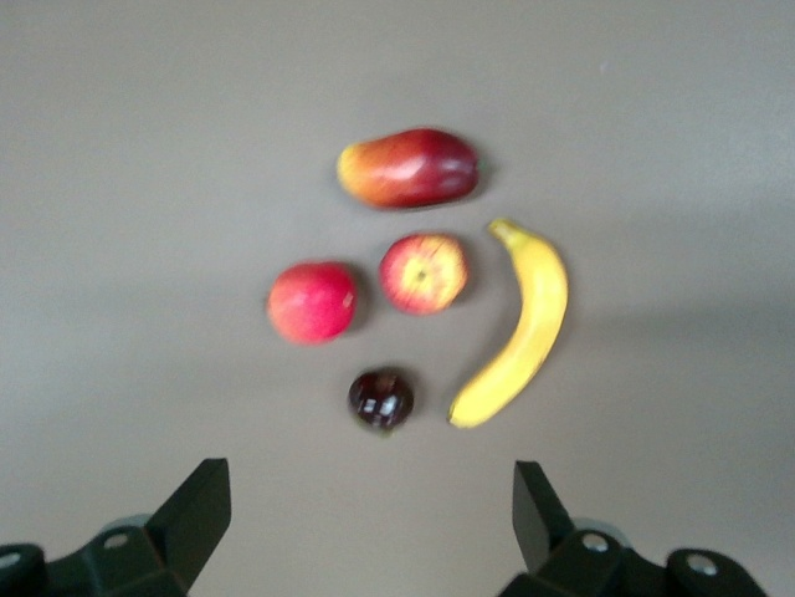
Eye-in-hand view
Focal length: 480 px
- Given the gripper's current pointing direction, how far ahead of the fingertips is the small dark fruit at (379,397)? A rough figure will do.
- 10 inches
- Checking alignment with the banana: does the arm go left or right?
- Right
- Tell me whether the jaws would still fall short of the mango-like fruit at (415,167) once pushed 18 inches along their axis. Answer yes or no.
- No
- If the gripper moves 15 inches in the direction it points, is it still short of the apple at (424,270), or not? Answer yes or no.
- No
- which direction should the robot hand go, and how much, to face the mango-like fruit at (415,167) straight on
A rough figure will do.
- Right by 1 inch, up by 6 inches
- Compute the x-y correction (gripper frame, no approach) needed to point the gripper at the apple at (424,270). A rough figure will do.
- Right by 1 inch, up by 3 inches
